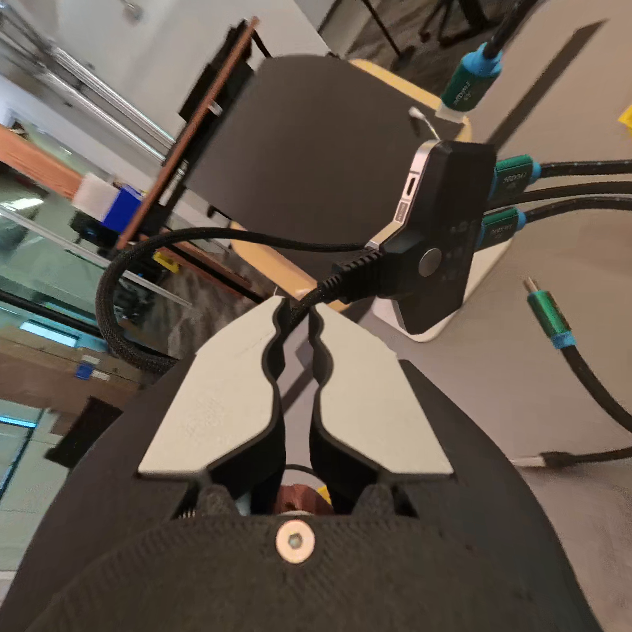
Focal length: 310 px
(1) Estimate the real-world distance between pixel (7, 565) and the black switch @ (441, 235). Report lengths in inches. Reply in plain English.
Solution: The black switch @ (441, 235) lies at a distance from pixel (7, 565) of about 221.7 in.
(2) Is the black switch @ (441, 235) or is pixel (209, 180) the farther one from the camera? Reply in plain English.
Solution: Between the black switch @ (441, 235) and pixel (209, 180), the object deeper in the scene is pixel (209, 180).
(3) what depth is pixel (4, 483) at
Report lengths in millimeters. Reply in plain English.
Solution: Pixel (4, 483) has a depth from the camera of 4025 mm.
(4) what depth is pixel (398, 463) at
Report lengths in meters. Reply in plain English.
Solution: The distance from the camera to pixel (398, 463) is 0.064 m.
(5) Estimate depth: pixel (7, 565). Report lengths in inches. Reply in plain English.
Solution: The distance between the lens and pixel (7, 565) is 127.5 in.
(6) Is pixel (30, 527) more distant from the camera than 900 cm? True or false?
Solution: false
